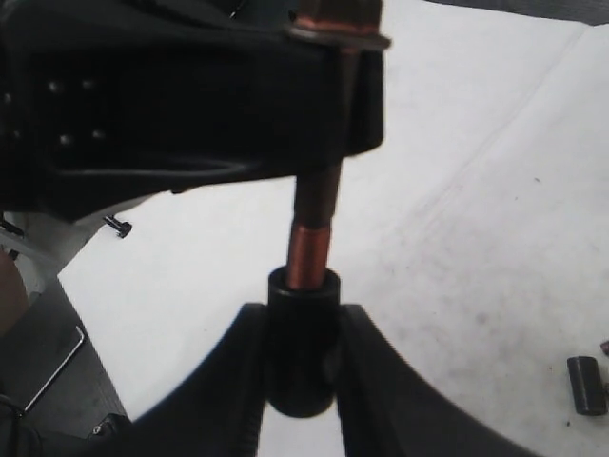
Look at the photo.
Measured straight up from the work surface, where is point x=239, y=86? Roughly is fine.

33 centimeters.

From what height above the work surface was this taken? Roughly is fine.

37 centimeters.

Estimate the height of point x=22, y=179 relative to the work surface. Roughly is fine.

33 centimeters.

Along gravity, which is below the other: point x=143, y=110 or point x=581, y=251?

Point x=581, y=251.

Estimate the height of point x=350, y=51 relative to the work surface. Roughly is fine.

32 centimeters.

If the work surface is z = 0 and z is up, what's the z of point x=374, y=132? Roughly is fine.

31 centimeters.

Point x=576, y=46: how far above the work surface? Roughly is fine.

0 centimeters.

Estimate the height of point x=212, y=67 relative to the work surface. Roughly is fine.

33 centimeters.

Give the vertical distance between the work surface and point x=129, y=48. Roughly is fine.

34 centimeters.

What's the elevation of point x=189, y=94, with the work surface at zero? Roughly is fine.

33 centimeters.

